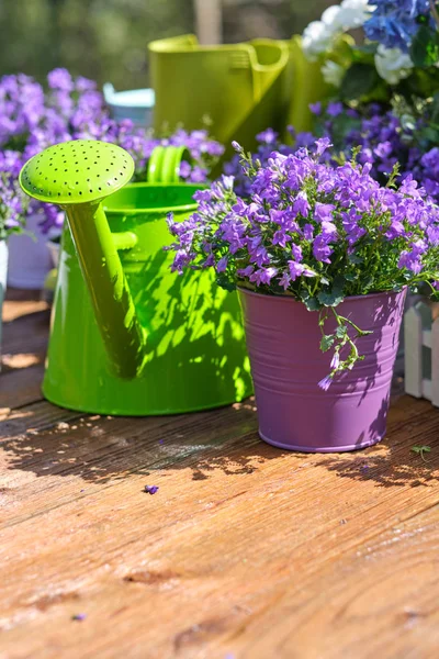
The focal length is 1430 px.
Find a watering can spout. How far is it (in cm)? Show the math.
Position in the image: (94, 236)
Edges: (68, 142), (134, 377)
Size in pixels = sqrt((134 - 68)^2 + (377 - 142)^2) = 244 px
True size: about 18.8 cm
Depth = focal length * true size / size in pixels = 1430 * 18.8 / 244 = 110.2 cm
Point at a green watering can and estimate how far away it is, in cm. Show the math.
Position in the image: (130, 293)
Edges: (68, 142), (178, 412)
Size in pixels = sqrt((178 - 68)^2 + (412 - 142)^2) = 292 px
True size: about 24.6 cm
Depth = focal length * true size / size in pixels = 1430 * 24.6 / 292 = 120.5 cm
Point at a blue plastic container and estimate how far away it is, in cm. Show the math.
Position in the image: (131, 104)
Edges: (103, 93), (152, 113)
Size in pixels = sqrt((152 - 103)^2 + (113 - 93)^2) = 53 px
True size: about 6.2 cm
Depth = focal length * true size / size in pixels = 1430 * 6.2 / 53 = 167.3 cm
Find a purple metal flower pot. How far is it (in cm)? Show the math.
Position in the image: (307, 366)
Edges: (285, 296), (353, 449)
Size in pixels = sqrt((353 - 285)^2 + (449 - 296)^2) = 167 px
True size: about 13.1 cm
Depth = focal length * true size / size in pixels = 1430 * 13.1 / 167 = 112.2 cm
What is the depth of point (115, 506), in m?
1.063
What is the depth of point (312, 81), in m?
1.511
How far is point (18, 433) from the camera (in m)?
1.197
